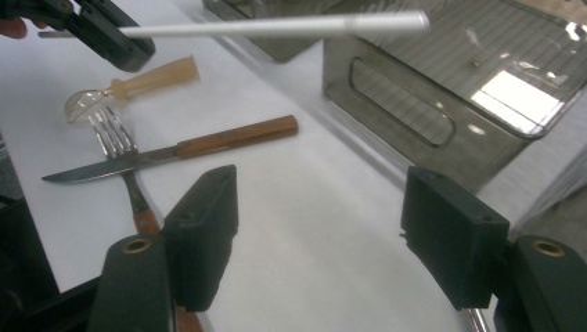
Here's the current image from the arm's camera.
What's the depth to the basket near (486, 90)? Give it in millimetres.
about 265 millimetres
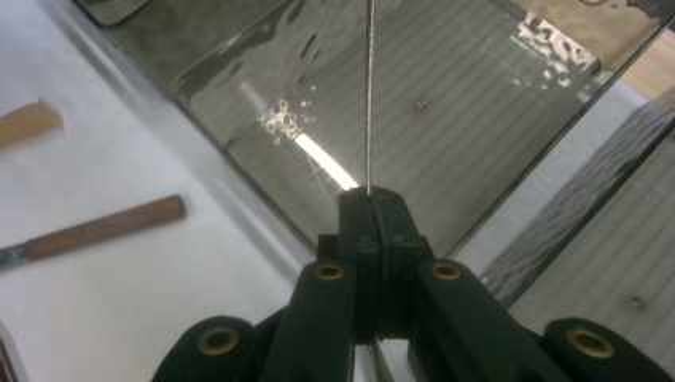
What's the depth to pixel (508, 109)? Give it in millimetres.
about 252 millimetres
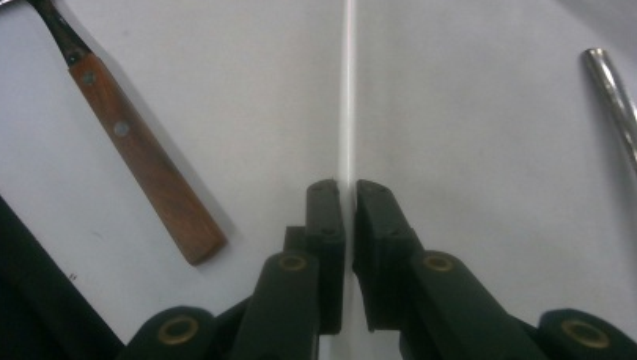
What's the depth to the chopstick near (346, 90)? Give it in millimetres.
about 140 millimetres
